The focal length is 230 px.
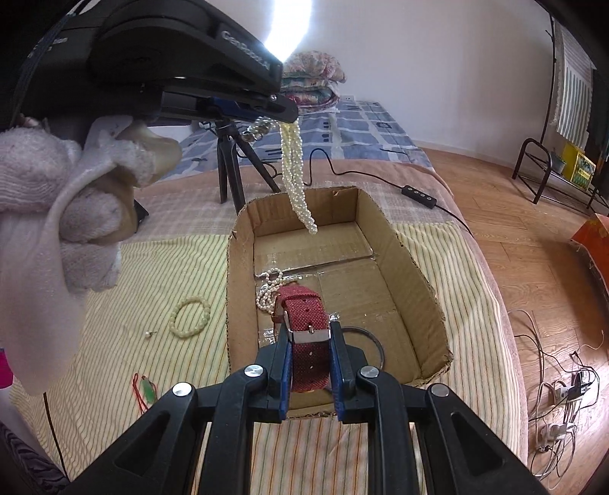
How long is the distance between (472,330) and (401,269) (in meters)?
0.12

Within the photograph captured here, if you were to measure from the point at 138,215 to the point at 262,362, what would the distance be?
51.0 cm

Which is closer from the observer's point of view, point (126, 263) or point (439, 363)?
point (439, 363)

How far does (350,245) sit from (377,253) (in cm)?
3.9

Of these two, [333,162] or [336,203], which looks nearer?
[336,203]

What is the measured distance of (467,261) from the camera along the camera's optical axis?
0.28m

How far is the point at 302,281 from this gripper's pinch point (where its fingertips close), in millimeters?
153

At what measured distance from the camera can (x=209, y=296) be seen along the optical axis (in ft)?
0.93

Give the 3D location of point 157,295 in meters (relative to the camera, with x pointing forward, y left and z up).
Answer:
(0.291, 0.219, -0.044)

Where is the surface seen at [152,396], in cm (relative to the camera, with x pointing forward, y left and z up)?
(19.4, 17.8, -15.1)

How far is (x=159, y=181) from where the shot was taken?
1.916 feet

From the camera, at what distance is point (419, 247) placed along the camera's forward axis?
0.30 m

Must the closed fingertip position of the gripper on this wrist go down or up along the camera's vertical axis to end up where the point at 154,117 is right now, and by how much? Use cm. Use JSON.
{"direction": "up", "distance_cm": 9.7}

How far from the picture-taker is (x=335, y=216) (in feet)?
1.11

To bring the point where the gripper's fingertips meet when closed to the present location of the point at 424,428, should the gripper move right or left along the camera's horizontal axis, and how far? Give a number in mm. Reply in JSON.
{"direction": "right", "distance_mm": 38}

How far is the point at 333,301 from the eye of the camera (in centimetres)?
26.1

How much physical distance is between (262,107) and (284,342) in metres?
0.13

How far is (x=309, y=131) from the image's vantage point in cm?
74.0

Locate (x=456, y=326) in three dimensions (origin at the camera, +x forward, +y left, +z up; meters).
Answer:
(0.224, -0.173, -0.071)

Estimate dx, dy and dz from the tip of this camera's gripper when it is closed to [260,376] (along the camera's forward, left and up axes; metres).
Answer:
(-0.056, 0.017, -0.002)

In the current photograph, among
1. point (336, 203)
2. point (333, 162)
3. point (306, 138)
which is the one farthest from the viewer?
point (306, 138)

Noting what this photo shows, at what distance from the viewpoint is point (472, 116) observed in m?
1.09

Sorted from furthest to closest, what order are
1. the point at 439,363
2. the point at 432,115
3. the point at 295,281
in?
the point at 432,115, the point at 295,281, the point at 439,363

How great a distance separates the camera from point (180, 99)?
10.6 cm

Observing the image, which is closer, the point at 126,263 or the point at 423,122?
the point at 126,263

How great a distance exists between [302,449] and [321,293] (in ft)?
0.56

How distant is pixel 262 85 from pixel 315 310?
0.11 meters
